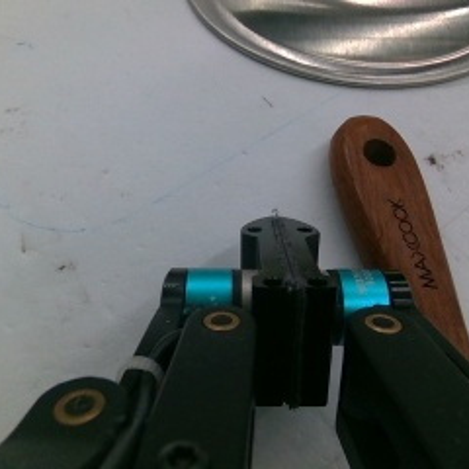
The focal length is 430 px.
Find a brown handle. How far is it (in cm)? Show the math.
Position in the image: (376, 176)
Endpoints: (363, 258), (439, 233)
Size in the image = sqrt((439 - 363)^2 + (258 - 233)^2) = 80 px
Physical size ≈ 2.1 cm
Depth = focal length * physical size / size in the image = 430 * 2.1 / 80 = 11.3 cm
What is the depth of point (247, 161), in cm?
13.4
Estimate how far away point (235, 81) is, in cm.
15.2
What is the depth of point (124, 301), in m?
0.110
